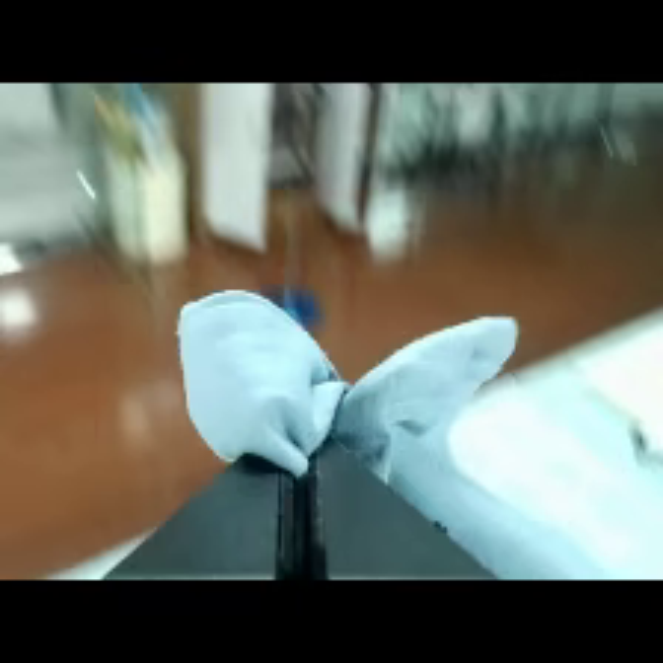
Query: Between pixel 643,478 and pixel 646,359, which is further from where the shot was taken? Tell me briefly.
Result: Pixel 646,359 is further.
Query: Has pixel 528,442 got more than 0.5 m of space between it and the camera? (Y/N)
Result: Y
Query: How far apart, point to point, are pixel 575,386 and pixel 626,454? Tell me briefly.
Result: I'd say 0.138 m.
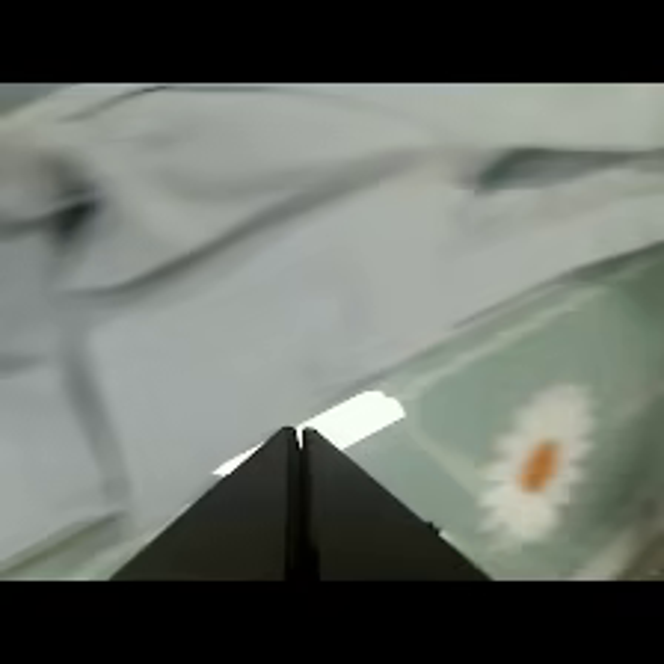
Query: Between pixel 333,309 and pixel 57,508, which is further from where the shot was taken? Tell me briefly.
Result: Pixel 333,309 is further.
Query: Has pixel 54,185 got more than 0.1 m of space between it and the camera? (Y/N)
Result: Y
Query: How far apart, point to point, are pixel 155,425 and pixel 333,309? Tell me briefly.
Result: I'd say 0.091 m.
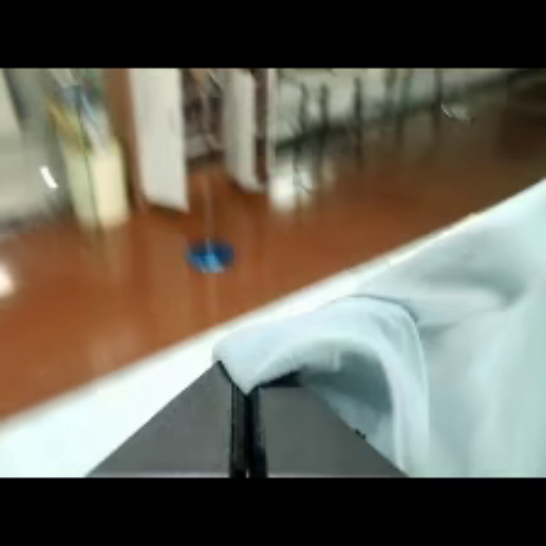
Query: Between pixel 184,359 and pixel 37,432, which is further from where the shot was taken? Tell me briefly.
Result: Pixel 184,359 is further.
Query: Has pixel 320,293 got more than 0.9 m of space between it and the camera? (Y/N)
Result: Y
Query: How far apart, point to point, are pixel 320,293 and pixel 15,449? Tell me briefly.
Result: I'd say 0.632 m.
